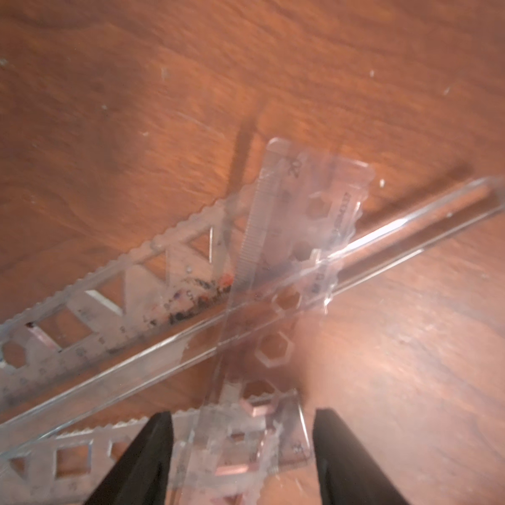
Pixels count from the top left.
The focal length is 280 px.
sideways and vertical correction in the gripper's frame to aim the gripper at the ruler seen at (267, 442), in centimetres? Go 0.8 centimetres right and 2.8 centimetres down.
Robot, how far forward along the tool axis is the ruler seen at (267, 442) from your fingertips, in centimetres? 0.9 centimetres ahead.
